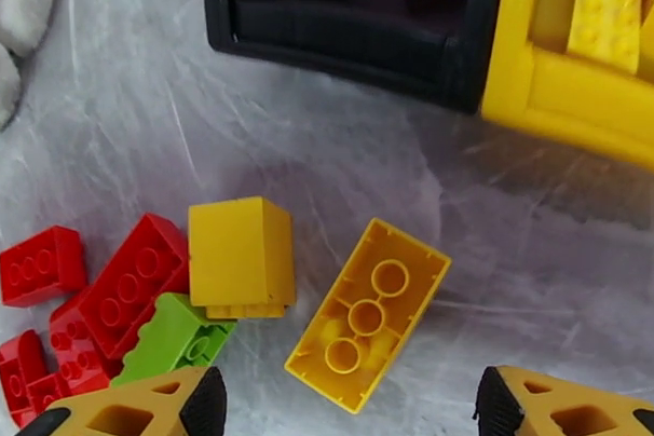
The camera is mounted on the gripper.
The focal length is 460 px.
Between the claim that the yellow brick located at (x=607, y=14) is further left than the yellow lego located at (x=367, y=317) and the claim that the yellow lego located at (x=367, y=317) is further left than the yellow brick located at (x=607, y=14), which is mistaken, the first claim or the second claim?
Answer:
the first claim
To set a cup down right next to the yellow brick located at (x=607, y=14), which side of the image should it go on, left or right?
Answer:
right
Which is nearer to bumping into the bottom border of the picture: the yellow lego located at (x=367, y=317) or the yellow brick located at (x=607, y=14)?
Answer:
the yellow lego
